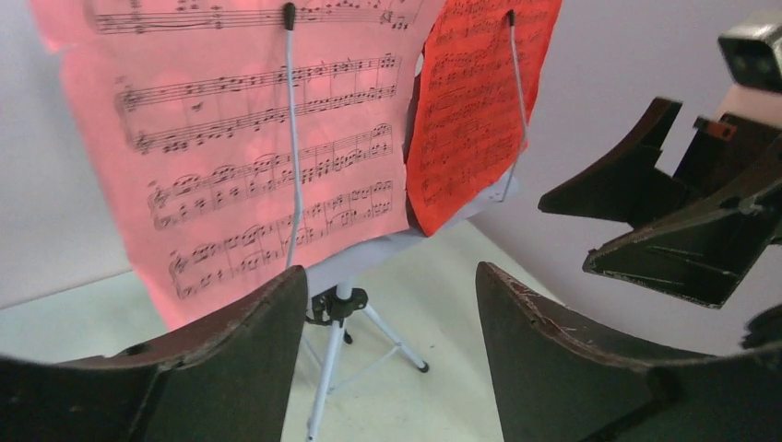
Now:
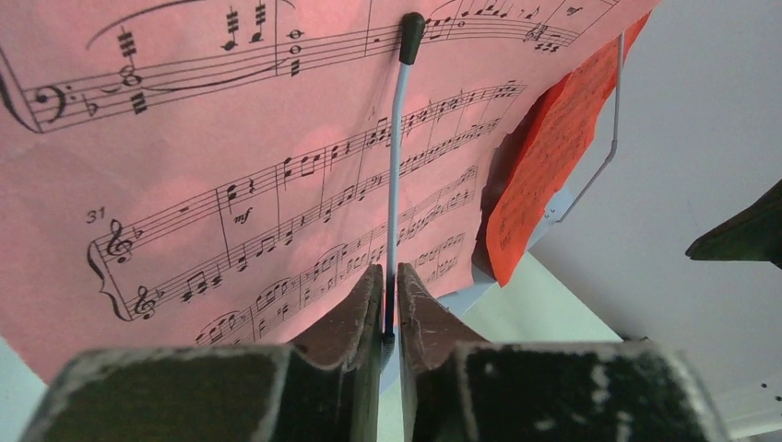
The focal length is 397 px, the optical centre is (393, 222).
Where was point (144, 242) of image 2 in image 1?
[142, 104]
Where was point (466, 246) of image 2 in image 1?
[397, 194]
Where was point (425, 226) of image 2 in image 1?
[350, 164]
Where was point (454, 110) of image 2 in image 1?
[346, 72]
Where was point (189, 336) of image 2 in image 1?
[169, 179]
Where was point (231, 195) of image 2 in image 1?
[189, 91]
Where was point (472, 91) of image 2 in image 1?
[358, 60]
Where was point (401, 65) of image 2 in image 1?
[287, 32]
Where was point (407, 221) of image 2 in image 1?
[329, 153]
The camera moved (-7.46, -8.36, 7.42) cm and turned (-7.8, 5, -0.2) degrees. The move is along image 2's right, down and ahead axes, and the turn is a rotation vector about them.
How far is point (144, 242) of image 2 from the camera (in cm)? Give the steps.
In image 1: (142, 104)
Lens distortion: small
Without the rotation = (142, 104) rotated by (7.8, -5, 0.2) degrees = (75, 31)
Disparity in y = 31 - 242 = -211 px
Pixels from centre = 31 - 222 = -191 px
Depth = (focal length * move down - pixels from centre * move ahead) / disparity = (397 * (-8.36) - (-191) * 7.42) / (-211) = (-3318.92 - (-1417.22)) / (-211) = -1901.7 / (-211) = 9.0 cm
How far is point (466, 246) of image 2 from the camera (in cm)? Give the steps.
In image 1: (397, 194)
Lens distortion: small
Without the rotation = (397, 194) rotated by (7.8, -5, 0.2) degrees = (362, 139)
Disparity in y = 139 - 246 = -107 px
Pixels from centre = 139 - 222 = -83 px
Depth = (focal length * move down - pixels from centre * move ahead) / disparity = (397 * (-8.36) - (-83) * 7.42) / (-107) = (-3318.92 - (-615.86)) / (-107) = -2703.06 / (-107) = 25.3 cm
